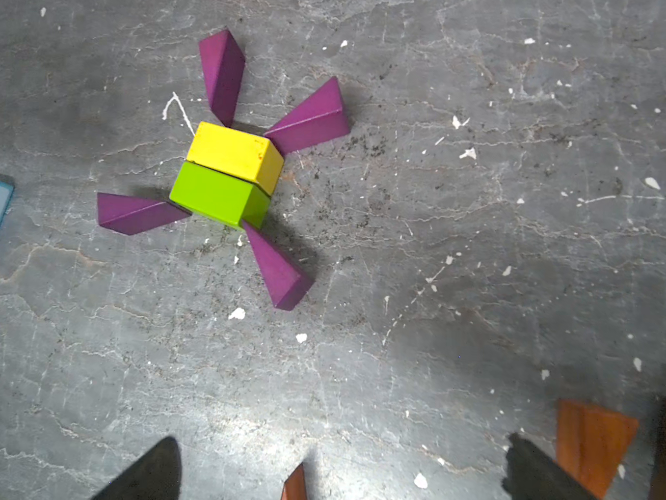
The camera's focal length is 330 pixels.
Based on the photo, the length of the yellow brick at pixel (241, 154) is estimated at 65 mm.
The yellow brick at pixel (241, 154) has a width of 30 mm.
Along the camera's viewing axis, the yellow brick at pixel (241, 154) is 232 mm out.
